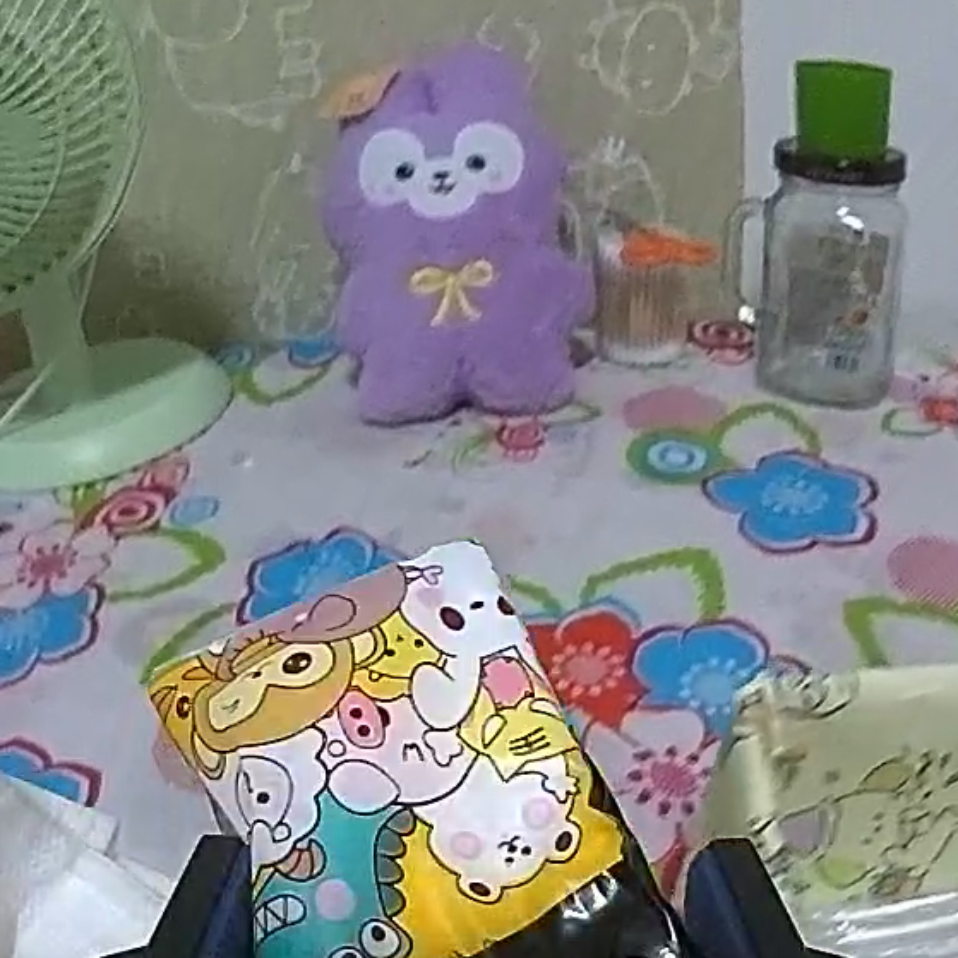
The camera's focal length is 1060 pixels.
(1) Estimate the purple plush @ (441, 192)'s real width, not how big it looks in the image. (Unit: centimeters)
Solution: 12.7 cm.
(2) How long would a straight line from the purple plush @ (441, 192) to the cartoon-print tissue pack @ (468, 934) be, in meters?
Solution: 0.501 m.
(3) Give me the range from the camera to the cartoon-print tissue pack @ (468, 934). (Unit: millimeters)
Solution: 110 mm.
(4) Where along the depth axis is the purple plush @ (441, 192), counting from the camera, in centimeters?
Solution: 54.1 cm.
